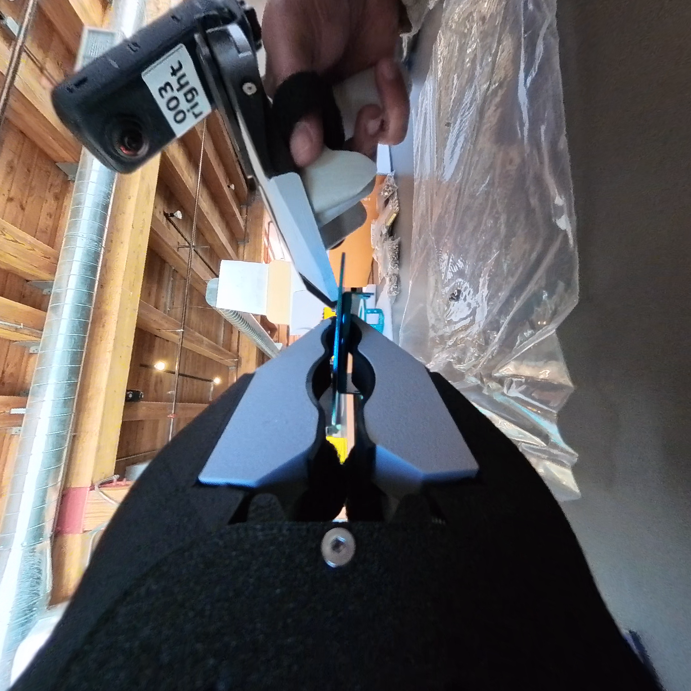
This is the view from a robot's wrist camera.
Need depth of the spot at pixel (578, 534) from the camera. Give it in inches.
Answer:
4.0
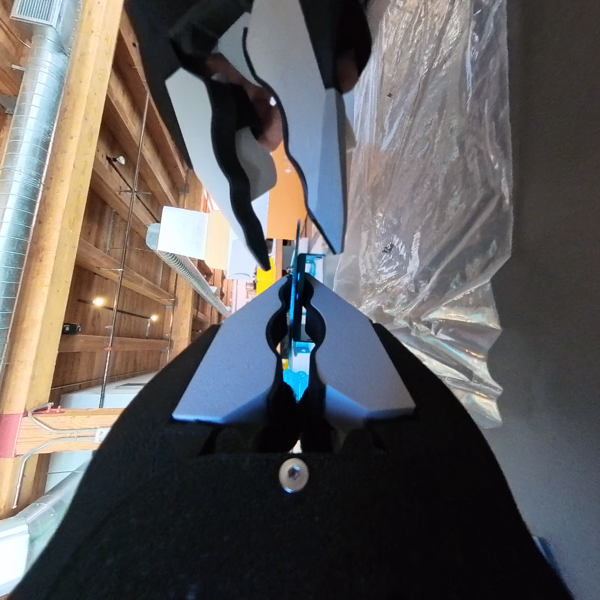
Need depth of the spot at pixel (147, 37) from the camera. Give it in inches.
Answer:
4.6
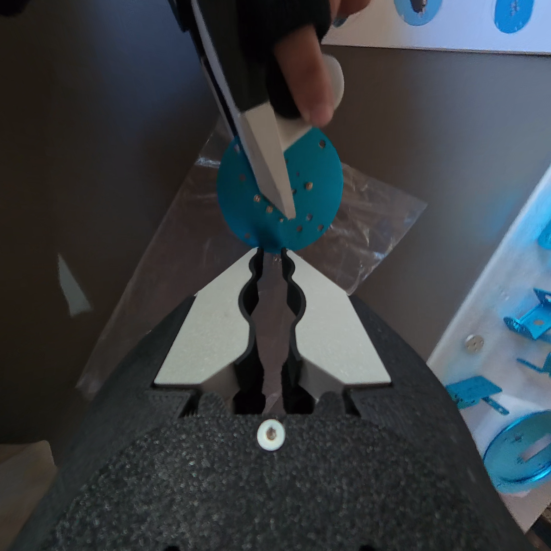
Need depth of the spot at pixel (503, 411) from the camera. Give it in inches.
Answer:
9.5
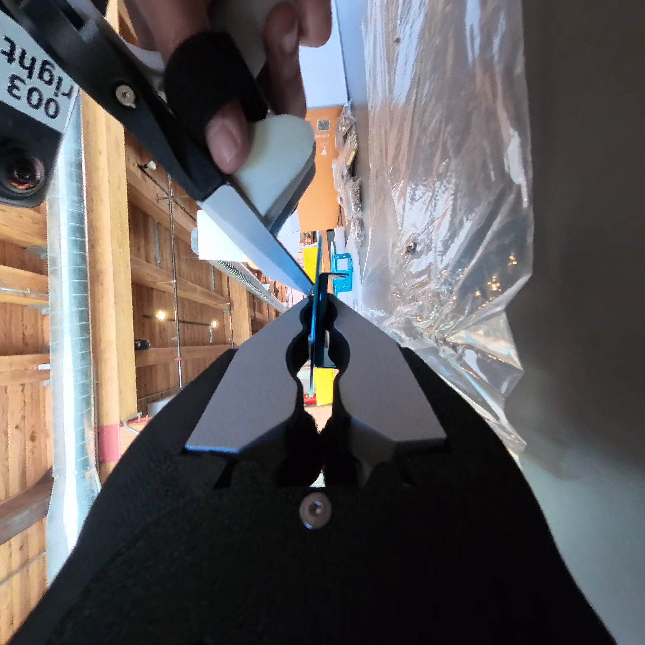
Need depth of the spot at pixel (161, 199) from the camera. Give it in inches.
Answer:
174.8
